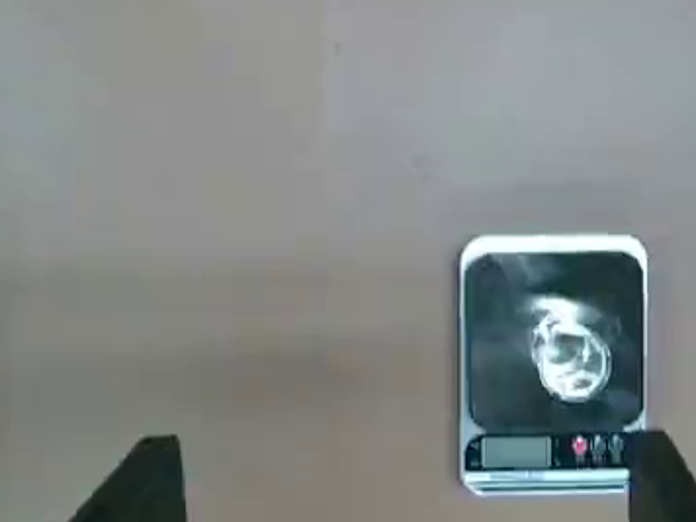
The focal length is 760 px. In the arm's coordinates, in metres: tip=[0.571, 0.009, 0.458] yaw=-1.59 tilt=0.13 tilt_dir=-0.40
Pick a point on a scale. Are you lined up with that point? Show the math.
Scale: at (554, 305)
Spot straight below the gripper: (418, 243)
Offset right in the picture ~ 0.105 m
Offset up in the picture ~ -0.049 m
Picture right, in the arm's axes = (cos(yaw), sin(yaw)) = (cos(-1.59), sin(-1.59)) = (-0.019, -1.000)
Picture up, in the arm's axes = (-sin(yaw), cos(yaw)) = (1.000, -0.019)
Move = offset right * picture right + offset up * picture up = 0.105 * (-0.019, -1.000) + (-0.049) * (1.000, -0.019) = (-0.051, -0.104) m
Goal = tip + move = (0.571, 0.009) + (-0.051, -0.104) = (0.520, -0.095) m
Length of the move = sqrt((-0.051)**2 + (-0.104)**2) = 0.116 m
Lined up (within 0.02 m)? 0.116 >= 0.02, so no
